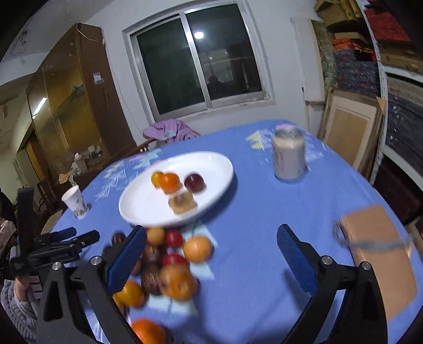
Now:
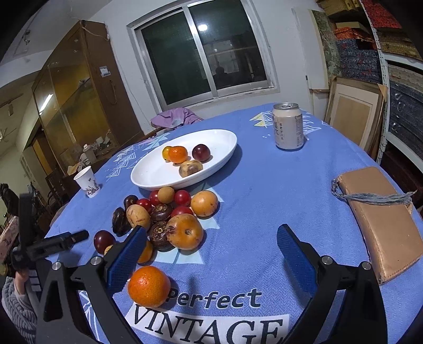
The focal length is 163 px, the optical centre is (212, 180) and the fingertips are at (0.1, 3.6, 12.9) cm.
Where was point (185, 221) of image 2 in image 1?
[178, 276]
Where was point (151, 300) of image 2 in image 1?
out of view
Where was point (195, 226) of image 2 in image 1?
[188, 280]
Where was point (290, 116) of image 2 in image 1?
[293, 147]
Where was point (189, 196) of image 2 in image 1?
[181, 239]
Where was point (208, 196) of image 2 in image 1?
[202, 242]
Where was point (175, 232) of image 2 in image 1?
[168, 286]
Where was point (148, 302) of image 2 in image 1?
out of view
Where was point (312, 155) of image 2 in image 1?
[314, 189]
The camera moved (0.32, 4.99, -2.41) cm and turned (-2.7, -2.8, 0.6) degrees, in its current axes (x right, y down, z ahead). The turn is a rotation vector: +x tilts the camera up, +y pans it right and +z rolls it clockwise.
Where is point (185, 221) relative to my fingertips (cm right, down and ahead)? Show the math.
In image 1: (178, 276)
Lens distortion: too large to triangulate
Depth ≈ 18.0 cm
Right of the camera = (x − centre x) × depth / focal length = (185 − 212) × 18.0 / 163 = -3.0 cm
Down from the camera = (y − centre y) × depth / focal length = (221 − 180) × 18.0 / 163 = 4.5 cm
From the fingertips = (right, down, depth) − fingertips = (-3.0, 4.5, 18.0) − (0.1, 3.6, 12.9) = (-3.1, 0.9, 5.1) cm
Between the fingers? no
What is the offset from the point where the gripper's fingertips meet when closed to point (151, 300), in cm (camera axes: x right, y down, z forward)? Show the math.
In image 1: out of view, so can't triangulate
Depth ≈ 11.1 cm
Right of the camera ≈ -5.6 cm
Down from the camera ≈ 10.9 cm
From the fingertips = (right, down, depth) − fingertips = (-5.6, 10.9, 11.1) − (0.1, 3.6, 12.9) = (-5.7, 7.3, -1.8) cm
Between the fingers? no
